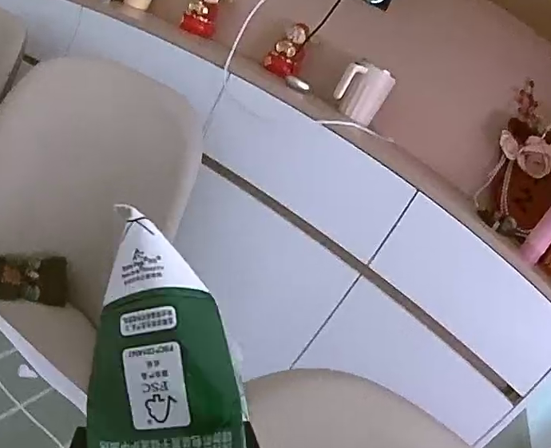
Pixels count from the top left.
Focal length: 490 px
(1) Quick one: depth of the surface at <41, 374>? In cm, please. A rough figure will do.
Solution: 34 centimetres
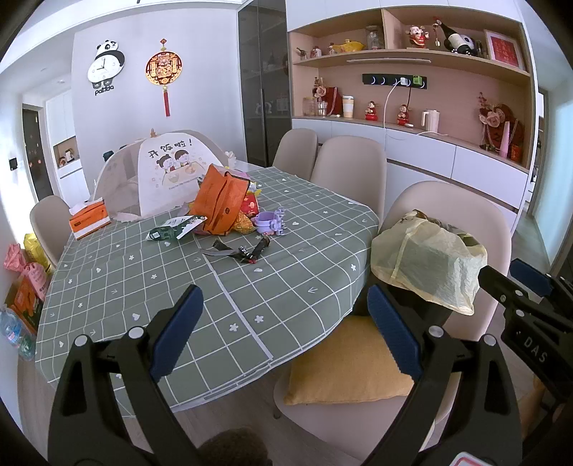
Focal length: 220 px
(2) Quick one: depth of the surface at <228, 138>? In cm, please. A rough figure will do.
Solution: 227 centimetres
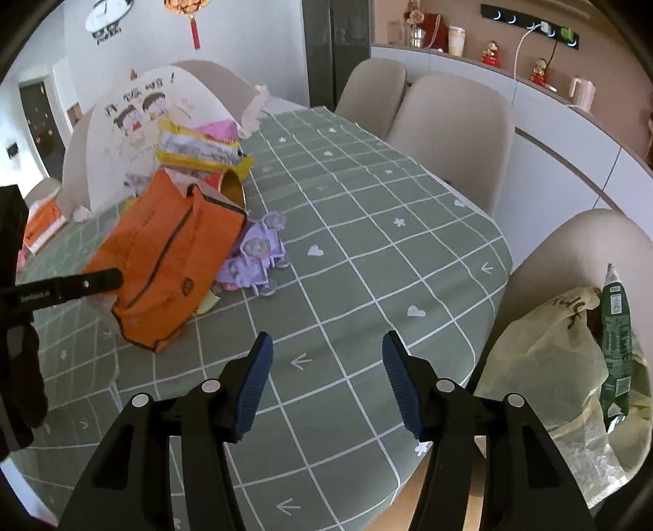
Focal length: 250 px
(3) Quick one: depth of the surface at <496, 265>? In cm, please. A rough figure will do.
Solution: 22 centimetres
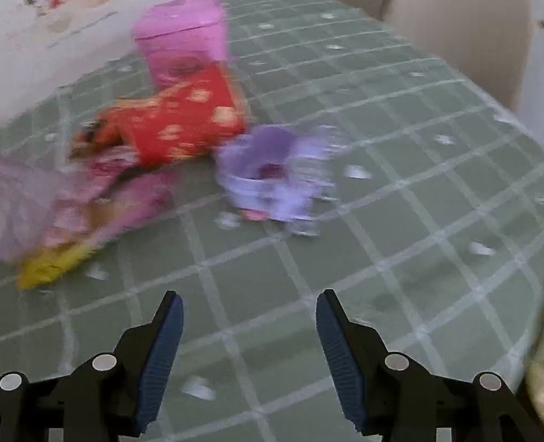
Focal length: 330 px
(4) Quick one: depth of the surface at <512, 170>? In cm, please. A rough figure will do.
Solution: 23 centimetres
